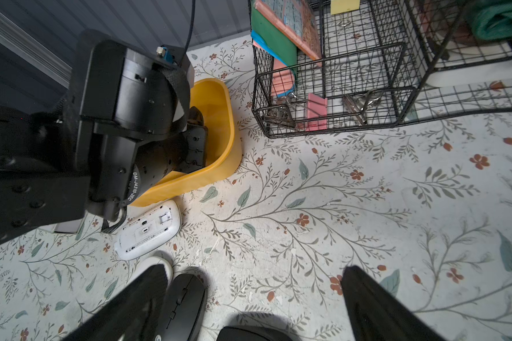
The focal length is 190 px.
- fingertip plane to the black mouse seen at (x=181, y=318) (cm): 6.7
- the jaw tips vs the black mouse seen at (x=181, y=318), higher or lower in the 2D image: higher
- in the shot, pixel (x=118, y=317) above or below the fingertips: below
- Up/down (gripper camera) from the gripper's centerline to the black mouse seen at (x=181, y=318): down
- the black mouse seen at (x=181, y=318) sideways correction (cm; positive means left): +9.1
